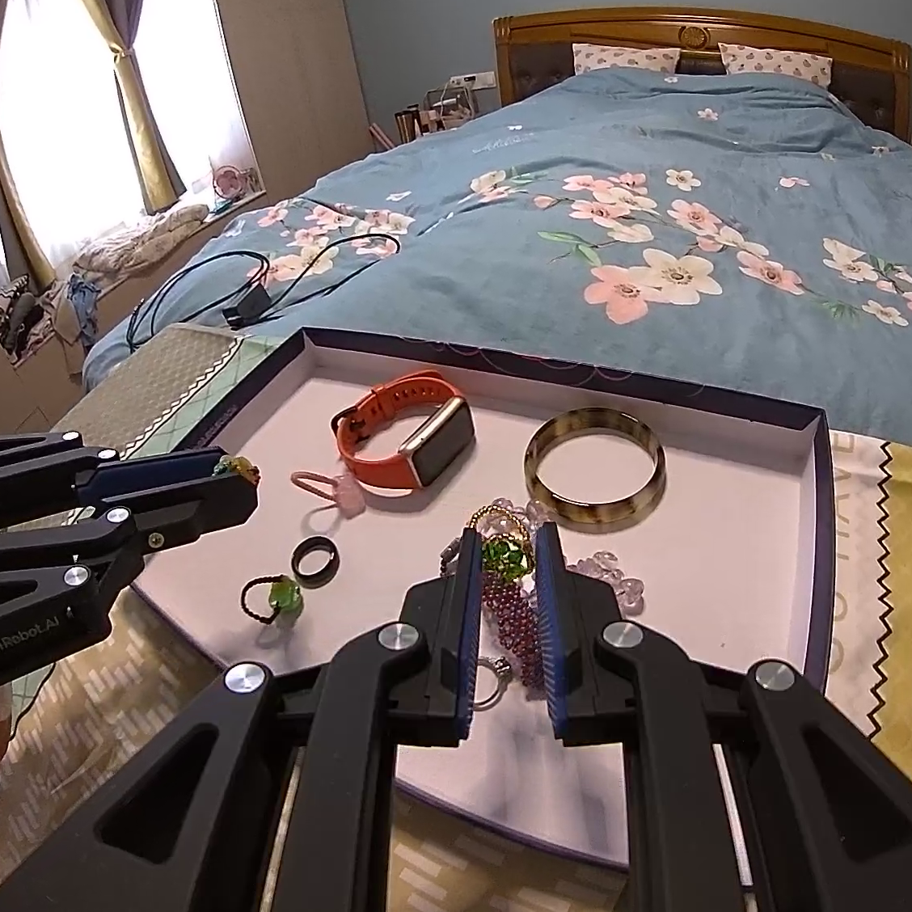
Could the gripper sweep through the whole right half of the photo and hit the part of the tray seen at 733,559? yes
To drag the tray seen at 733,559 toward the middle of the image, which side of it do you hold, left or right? left
